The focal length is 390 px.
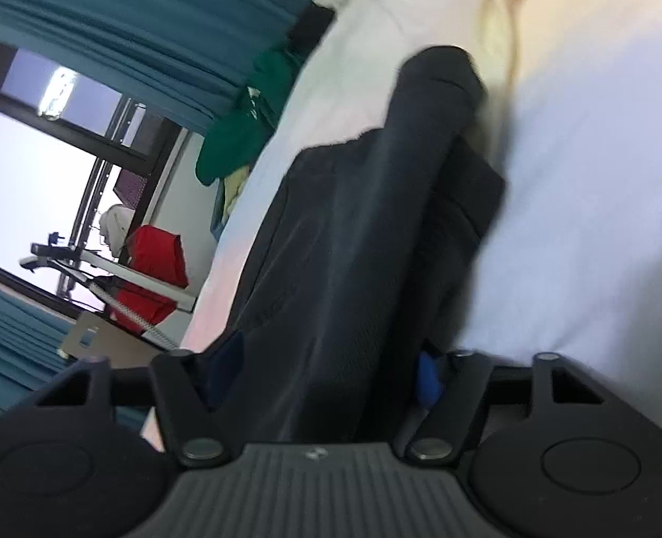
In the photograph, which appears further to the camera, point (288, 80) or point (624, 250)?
point (288, 80)

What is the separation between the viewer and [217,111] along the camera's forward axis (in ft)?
4.660

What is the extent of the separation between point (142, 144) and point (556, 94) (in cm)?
184.9

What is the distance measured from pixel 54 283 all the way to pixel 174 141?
104.5cm

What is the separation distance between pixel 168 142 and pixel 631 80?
5.862ft

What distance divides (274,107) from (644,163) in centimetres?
116.8

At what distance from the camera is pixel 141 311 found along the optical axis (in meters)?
1.262

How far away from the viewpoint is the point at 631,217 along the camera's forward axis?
0.264ft

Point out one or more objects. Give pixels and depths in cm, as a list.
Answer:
- bed [627,138]: 8.4 cm

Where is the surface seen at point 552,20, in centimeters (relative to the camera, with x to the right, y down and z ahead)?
(9.1, -10.0, 11.6)

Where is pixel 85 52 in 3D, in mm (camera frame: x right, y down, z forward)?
(-979, -860, 1160)

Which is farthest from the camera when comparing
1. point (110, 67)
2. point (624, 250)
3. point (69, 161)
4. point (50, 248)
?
point (69, 161)

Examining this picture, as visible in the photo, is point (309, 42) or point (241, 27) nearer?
point (309, 42)

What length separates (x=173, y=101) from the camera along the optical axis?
4.421 feet

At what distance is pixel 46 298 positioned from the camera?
1700 millimetres

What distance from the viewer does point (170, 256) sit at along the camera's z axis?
1.327m

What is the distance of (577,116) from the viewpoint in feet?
0.338

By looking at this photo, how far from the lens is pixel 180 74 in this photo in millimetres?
1330
